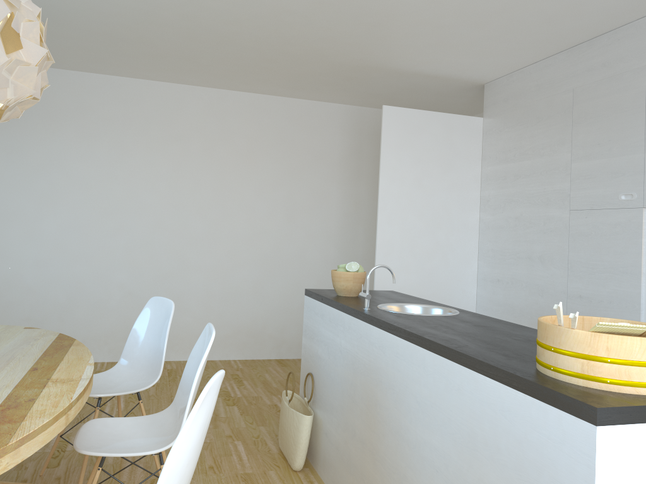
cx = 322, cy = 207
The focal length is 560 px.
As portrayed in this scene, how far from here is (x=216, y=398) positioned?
5.08 feet

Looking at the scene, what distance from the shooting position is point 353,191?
19.7 feet

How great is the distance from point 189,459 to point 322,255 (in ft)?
14.6

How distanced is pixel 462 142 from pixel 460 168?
23 centimetres

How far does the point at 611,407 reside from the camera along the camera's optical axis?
123 centimetres

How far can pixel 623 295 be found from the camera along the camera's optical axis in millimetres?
3370

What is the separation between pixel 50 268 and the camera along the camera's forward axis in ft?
16.7

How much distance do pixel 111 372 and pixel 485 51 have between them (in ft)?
10.8

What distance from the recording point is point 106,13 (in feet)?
12.3

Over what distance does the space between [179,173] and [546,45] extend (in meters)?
3.45

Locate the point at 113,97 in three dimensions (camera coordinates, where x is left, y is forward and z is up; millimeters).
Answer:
(1991, 5314, 1043)

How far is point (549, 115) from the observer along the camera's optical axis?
412 cm

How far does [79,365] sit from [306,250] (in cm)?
370

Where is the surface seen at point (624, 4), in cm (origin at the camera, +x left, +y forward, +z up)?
(-173, 321, 116)

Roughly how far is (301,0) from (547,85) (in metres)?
1.98

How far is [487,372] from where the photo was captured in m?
1.61

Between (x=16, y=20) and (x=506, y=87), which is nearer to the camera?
(x=16, y=20)

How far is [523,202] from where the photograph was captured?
4.33m

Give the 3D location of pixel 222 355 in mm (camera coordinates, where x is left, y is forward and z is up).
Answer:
(998, 5537, -1472)

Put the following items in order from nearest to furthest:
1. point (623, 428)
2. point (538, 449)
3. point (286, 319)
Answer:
point (623, 428)
point (538, 449)
point (286, 319)

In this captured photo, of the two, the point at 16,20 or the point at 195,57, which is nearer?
the point at 16,20

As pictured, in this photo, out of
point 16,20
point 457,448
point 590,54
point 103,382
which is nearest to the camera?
point 457,448

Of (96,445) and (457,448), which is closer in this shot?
(457,448)
